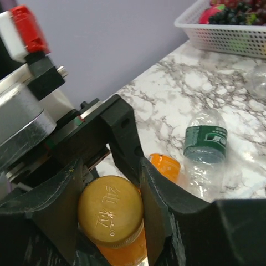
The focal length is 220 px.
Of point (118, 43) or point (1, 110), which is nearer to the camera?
point (1, 110)

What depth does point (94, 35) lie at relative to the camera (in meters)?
0.654

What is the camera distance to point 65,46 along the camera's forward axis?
63.4 centimetres

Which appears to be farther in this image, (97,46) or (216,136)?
(97,46)

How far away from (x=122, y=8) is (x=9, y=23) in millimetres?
653

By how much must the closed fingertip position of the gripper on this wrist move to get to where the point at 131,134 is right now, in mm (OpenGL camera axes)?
(13, 20, -10)

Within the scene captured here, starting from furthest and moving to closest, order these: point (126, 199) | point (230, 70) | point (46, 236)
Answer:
1. point (230, 70)
2. point (126, 199)
3. point (46, 236)

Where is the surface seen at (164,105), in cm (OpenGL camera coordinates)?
(8.3, 7.5, -59.1)

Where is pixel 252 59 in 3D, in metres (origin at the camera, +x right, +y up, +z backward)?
(0.297, 0.184, -0.555)

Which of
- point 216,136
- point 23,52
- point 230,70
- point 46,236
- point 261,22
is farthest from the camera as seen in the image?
point 230,70

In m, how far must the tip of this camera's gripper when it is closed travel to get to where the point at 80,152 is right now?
0.028

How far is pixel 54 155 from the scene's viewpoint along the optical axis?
14.0 cm

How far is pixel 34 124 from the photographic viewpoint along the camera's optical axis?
8.7cm

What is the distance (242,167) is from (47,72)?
0.386 meters

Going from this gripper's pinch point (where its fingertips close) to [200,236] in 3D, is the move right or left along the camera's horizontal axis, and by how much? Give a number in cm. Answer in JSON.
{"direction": "right", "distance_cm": 2.7}

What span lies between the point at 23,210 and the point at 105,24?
68.5cm

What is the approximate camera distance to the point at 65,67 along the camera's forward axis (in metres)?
0.666

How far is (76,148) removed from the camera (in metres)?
0.153

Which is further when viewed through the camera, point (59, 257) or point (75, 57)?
point (75, 57)

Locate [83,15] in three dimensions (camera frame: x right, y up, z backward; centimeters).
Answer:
(-14.1, 33.7, -61.3)

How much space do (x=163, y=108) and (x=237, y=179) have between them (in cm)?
26.8

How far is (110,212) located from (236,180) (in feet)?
1.096

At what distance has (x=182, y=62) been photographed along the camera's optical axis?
26.84 inches

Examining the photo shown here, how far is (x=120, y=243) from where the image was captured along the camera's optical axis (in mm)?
107

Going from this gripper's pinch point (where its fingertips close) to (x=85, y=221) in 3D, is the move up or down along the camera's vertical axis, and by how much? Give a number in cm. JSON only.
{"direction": "down", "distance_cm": 2.3}

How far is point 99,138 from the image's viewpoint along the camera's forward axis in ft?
0.544

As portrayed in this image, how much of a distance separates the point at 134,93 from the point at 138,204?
1.976 feet
